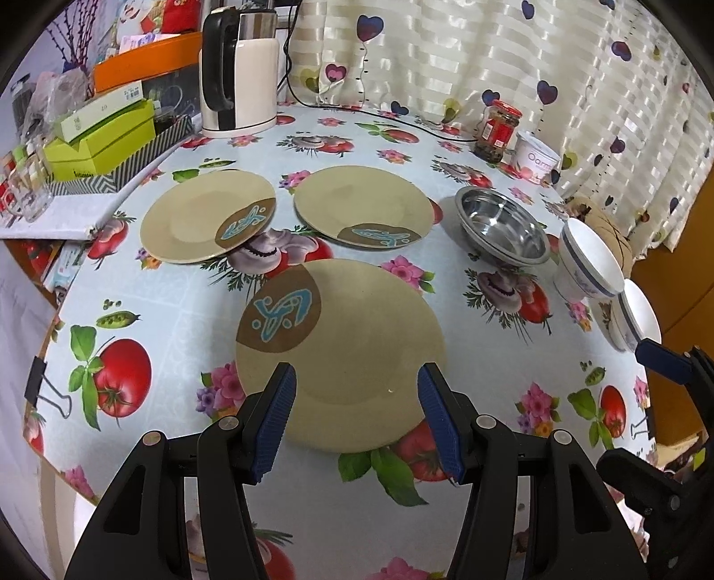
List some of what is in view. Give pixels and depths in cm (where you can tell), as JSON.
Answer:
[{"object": "kettle", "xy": [241, 72]}, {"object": "steel bowl", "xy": [502, 232], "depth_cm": 30.5}, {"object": "red-lidded jar", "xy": [498, 130], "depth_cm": 40.5}]

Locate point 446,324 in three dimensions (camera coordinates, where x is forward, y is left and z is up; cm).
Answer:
(22.2, -7.7, -2.1)

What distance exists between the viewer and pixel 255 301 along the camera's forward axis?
192 millimetres

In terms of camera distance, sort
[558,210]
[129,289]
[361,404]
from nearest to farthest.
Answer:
[361,404] < [129,289] < [558,210]

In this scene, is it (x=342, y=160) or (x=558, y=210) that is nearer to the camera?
(x=342, y=160)

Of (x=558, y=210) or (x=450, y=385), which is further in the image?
(x=558, y=210)

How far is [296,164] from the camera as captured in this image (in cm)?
33.1

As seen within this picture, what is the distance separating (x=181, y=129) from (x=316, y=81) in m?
0.300

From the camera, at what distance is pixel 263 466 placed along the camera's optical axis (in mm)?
69

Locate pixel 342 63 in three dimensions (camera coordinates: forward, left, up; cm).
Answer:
(44.0, 2.8, 52.3)

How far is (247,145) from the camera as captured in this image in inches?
13.95

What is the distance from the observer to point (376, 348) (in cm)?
19.6

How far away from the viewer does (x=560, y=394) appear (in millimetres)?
196

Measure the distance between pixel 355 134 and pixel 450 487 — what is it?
0.509m

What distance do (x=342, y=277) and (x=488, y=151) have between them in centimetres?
46.0

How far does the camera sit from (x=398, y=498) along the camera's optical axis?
14.1cm

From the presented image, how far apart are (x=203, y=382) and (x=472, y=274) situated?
0.850 ft

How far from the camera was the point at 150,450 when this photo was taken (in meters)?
0.054
